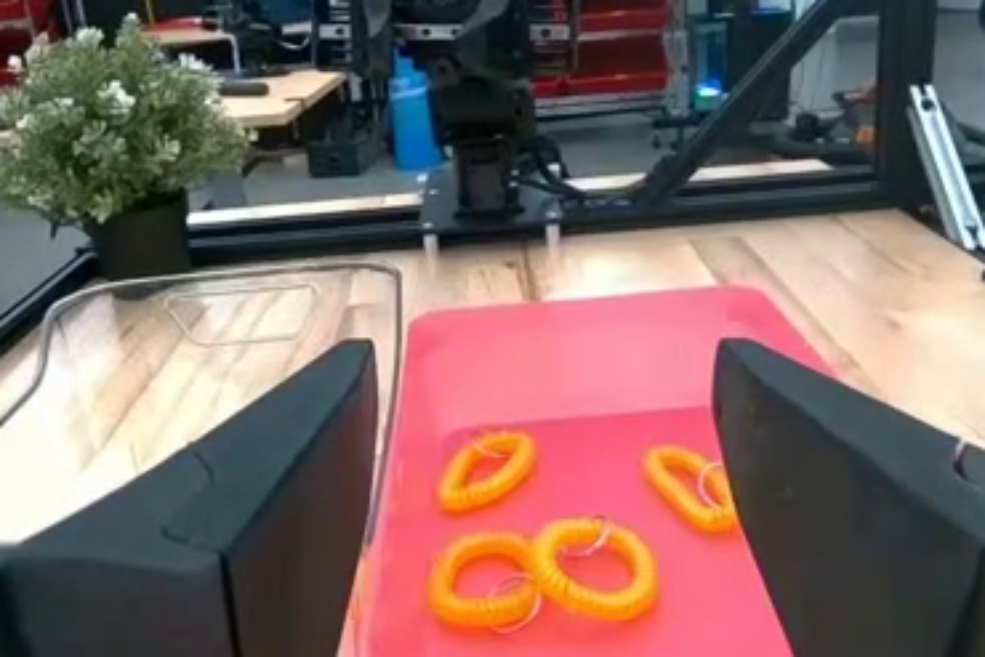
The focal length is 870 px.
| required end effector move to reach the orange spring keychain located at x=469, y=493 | Left 0.5 inches, down 7.9 inches, forward 9.7 inches |
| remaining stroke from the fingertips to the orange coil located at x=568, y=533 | 8.2 inches |
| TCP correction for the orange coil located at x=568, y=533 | Right 1.2 inches, down 7.6 inches |
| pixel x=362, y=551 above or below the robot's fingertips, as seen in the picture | Below |
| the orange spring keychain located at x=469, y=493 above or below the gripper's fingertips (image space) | Below |
